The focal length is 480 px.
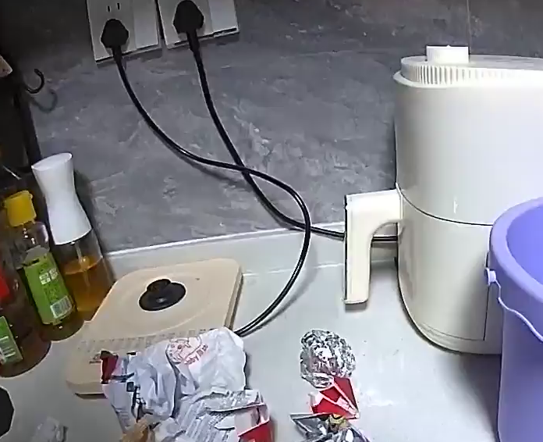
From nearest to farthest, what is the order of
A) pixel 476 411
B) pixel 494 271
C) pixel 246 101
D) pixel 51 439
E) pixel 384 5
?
pixel 494 271
pixel 476 411
pixel 51 439
pixel 384 5
pixel 246 101

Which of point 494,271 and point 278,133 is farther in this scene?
point 278,133

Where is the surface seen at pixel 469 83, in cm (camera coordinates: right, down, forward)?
(13.7, -10.5, 31.7)

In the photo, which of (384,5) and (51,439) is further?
(384,5)

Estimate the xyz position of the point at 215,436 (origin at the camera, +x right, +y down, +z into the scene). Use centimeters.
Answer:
(-4.6, 16.2, 33.9)

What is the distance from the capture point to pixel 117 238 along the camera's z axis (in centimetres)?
63.9

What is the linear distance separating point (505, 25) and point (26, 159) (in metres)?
0.610

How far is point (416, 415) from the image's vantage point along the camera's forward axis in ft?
1.148

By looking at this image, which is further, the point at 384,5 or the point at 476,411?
the point at 384,5

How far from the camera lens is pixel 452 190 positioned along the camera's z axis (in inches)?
13.85

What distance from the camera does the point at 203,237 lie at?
628 millimetres

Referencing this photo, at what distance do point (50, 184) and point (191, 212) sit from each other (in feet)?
0.609

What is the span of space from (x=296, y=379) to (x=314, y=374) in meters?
0.026

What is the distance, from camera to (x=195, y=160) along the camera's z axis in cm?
56.9

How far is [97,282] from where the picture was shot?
0.588 m

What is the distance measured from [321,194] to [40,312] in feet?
1.248

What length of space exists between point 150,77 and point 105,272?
0.828ft

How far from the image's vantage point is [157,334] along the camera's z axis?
1.572 feet

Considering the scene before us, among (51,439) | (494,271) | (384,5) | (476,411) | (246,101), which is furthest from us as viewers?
(246,101)

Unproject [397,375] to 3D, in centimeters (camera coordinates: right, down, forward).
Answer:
(11.2, 13.6, 40.1)

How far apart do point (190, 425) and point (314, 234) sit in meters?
0.311

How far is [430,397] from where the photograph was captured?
1.199 ft

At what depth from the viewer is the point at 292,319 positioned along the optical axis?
0.512 m
